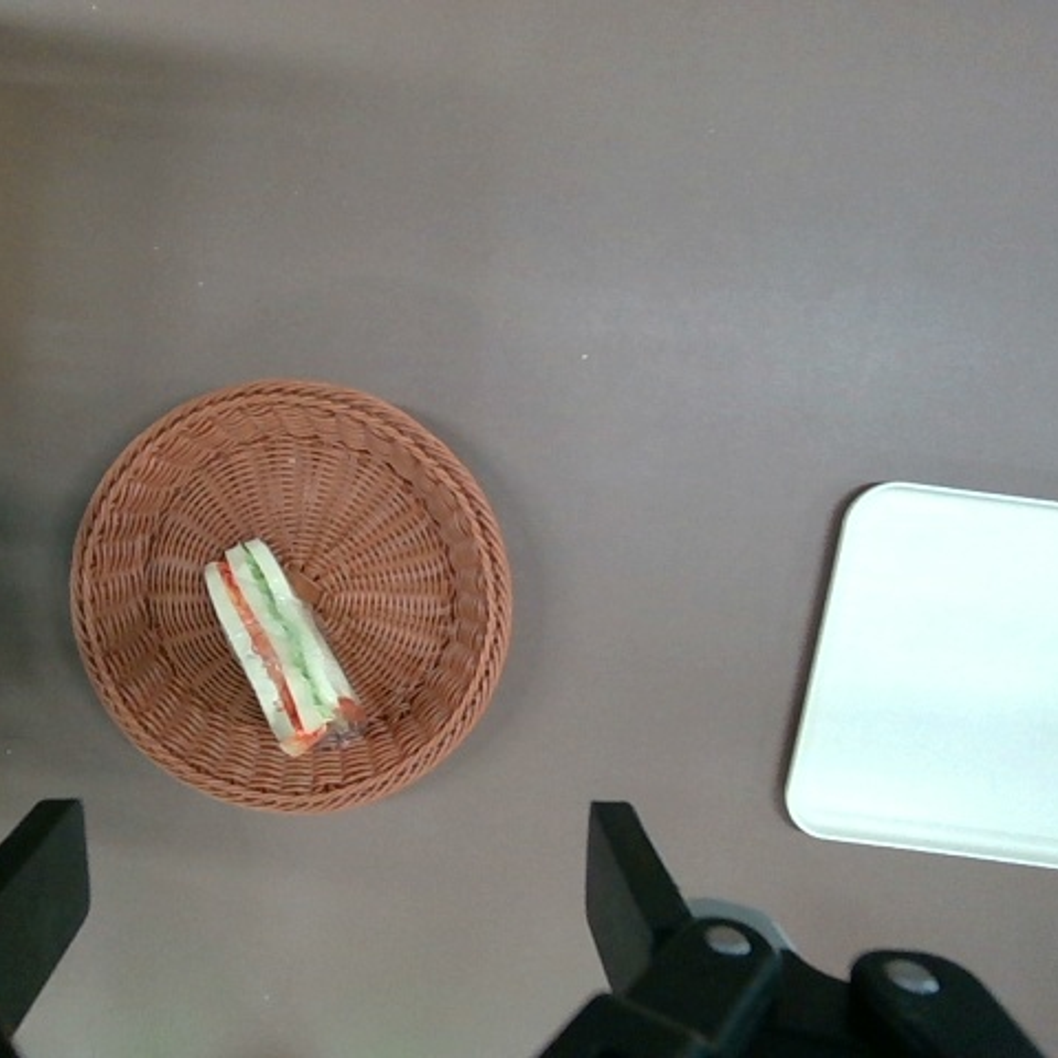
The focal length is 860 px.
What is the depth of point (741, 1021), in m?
0.091
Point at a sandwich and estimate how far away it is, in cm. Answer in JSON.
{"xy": [283, 651], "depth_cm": 53.3}
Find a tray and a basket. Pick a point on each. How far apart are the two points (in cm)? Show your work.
Tray: at (973, 664), depth ≈ 60.2 cm
Basket: at (162, 508), depth ≈ 60.0 cm
Gap in the image plane ≈ 58.4 cm
Depth gap = 60.2 - 60.0 = 0.2 cm
Total distance = sqrt(gap in the image plane^2 + depth gap^2) = sqrt(58.4^2 + 0.2^2) = 58.4 cm
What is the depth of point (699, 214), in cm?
56.2
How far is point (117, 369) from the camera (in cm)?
59.3
